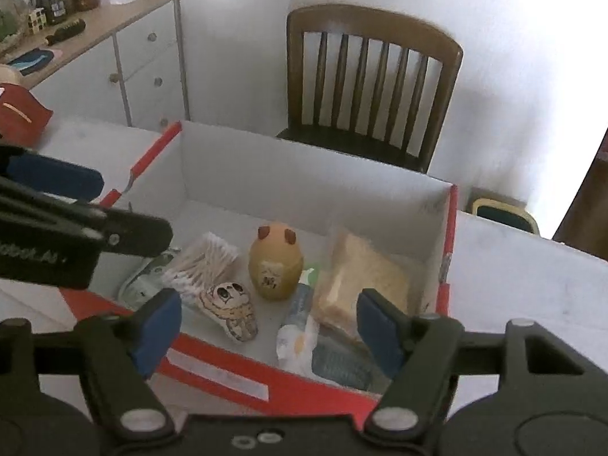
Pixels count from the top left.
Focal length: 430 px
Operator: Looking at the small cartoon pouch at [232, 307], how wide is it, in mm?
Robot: Approximately 54mm.
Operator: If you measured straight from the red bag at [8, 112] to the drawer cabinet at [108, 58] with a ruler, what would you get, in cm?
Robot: Approximately 41.3cm.
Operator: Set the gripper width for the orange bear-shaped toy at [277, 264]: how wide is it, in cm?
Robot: Approximately 4.7cm.
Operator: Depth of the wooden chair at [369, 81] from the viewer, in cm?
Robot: Approximately 108.8cm.
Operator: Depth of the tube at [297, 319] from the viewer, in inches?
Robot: Approximately 11.8in.
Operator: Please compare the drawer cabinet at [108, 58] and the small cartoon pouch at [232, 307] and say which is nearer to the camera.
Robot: The small cartoon pouch.
